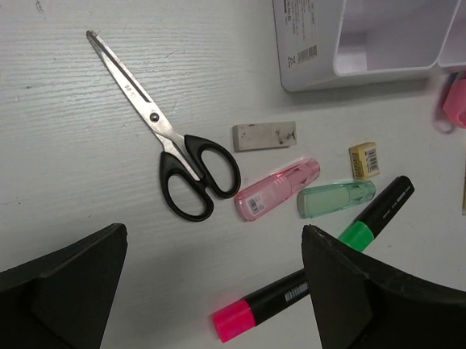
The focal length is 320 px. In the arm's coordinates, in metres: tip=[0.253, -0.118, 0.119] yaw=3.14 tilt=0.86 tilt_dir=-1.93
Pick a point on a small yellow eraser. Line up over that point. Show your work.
Small yellow eraser: at (363, 155)
Where the gripper would land: (167, 205)
Error right in the image ~ 0.184 m
Error up in the image ~ 0.041 m
Image right, in the arm's axes = (cos(yaw), sin(yaw)) = (cos(3.14), sin(3.14)) = (-1.000, 0.002)
Image up, in the arm's axes = (-sin(yaw), cos(yaw)) = (-0.002, -1.000)
Move = error right * image right + error up * image up = 0.184 * (-1.000, 0.002) + 0.041 * (-0.002, -1.000) = (-0.184, -0.041) m
Goal = tip + move = (0.253, -0.118) + (-0.184, -0.041) = (0.069, -0.159) m
Distance to move = sqrt((-0.184)**2 + (-0.041)**2) = 0.189 m
Already lined up (within 0.02 m)? 0.189 >= 0.02, so no
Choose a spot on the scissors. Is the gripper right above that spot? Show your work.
Scissors: at (191, 168)
Where the gripper would land: (167, 205)
Error right in the image ~ 0.020 m
Error up in the image ~ 0.029 m
Image right, in the arm's axes = (cos(yaw), sin(yaw)) = (cos(3.14), sin(3.14)) = (-1.000, 0.002)
Image up, in the arm's axes = (-sin(yaw), cos(yaw)) = (-0.002, -1.000)
Move = error right * image right + error up * image up = 0.020 * (-1.000, 0.002) + 0.029 * (-0.002, -1.000) = (-0.020, -0.029) m
Goal = tip + move = (0.253, -0.118) + (-0.020, -0.029) = (0.233, -0.147) m
Distance to move = sqrt((-0.020)**2 + (-0.029)**2) = 0.035 m
Lined up (within 0.02 m)? 0.035 >= 0.02, so no
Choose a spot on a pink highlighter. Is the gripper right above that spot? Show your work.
Pink highlighter: at (255, 201)
Where the gripper would land: (167, 205)
Error right in the image ~ 0.072 m
Error up in the image ~ 0.002 m
Image right, in the arm's axes = (cos(yaw), sin(yaw)) = (cos(3.14), sin(3.14)) = (-1.000, 0.002)
Image up, in the arm's axes = (-sin(yaw), cos(yaw)) = (-0.002, -1.000)
Move = error right * image right + error up * image up = 0.072 * (-1.000, 0.002) + 0.002 * (-0.002, -1.000) = (-0.072, -0.002) m
Goal = tip + move = (0.253, -0.118) + (-0.072, -0.002) = (0.181, -0.120) m
Distance to move = sqrt((-0.072)**2 + (-0.002)**2) = 0.072 m
Lined up (within 0.02 m)? 0.072 >= 0.02, so no
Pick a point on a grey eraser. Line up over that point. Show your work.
Grey eraser: at (272, 135)
Where the gripper would land: (167, 205)
Error right in the image ~ 0.086 m
Error up in the image ~ 0.057 m
Image right, in the arm's axes = (cos(yaw), sin(yaw)) = (cos(3.14), sin(3.14)) = (-1.000, 0.002)
Image up, in the arm's axes = (-sin(yaw), cos(yaw)) = (-0.002, -1.000)
Move = error right * image right + error up * image up = 0.086 * (-1.000, 0.002) + 0.057 * (-0.002, -1.000) = (-0.086, -0.057) m
Goal = tip + move = (0.253, -0.118) + (-0.086, -0.057) = (0.167, -0.175) m
Distance to move = sqrt((-0.086)**2 + (-0.057)**2) = 0.103 m
Already lined up (within 0.02 m)? 0.103 >= 0.02, so no
